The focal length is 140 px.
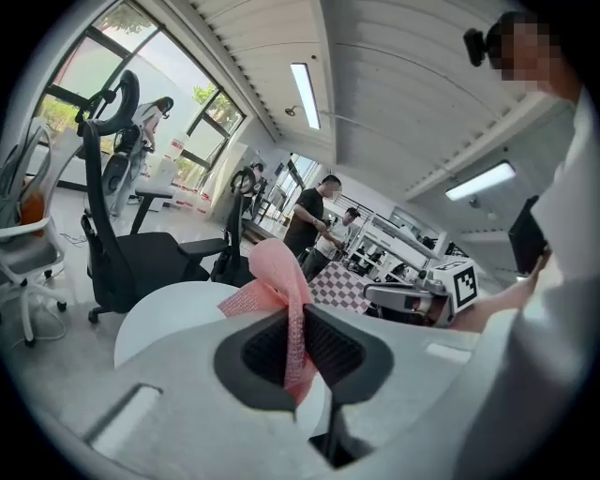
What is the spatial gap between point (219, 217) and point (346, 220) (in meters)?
2.826

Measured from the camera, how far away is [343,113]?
6.207 ft

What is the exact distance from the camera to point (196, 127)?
80.55 inches

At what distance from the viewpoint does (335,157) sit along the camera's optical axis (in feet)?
10.074

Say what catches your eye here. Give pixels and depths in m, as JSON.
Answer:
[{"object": "cloth", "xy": [281, 280], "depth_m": 0.107}]

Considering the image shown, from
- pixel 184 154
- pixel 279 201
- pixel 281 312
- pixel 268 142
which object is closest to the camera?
pixel 281 312

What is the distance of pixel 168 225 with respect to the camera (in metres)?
1.724

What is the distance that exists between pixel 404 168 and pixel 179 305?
3439 millimetres

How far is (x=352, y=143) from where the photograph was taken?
253.9 cm

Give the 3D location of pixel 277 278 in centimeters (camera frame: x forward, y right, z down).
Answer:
(10.9, -1.7, 3.4)

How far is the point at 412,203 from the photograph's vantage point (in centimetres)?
292.5

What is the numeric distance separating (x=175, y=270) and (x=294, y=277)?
838 mm

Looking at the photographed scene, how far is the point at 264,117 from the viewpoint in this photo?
2.911 m

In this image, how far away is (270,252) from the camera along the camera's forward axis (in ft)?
0.397

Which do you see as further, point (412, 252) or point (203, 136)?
point (412, 252)

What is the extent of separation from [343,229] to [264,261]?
2.039 meters

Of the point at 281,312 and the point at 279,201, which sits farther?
the point at 279,201

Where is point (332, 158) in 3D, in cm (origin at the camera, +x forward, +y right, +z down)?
(323.7, 81.4, -193.1)
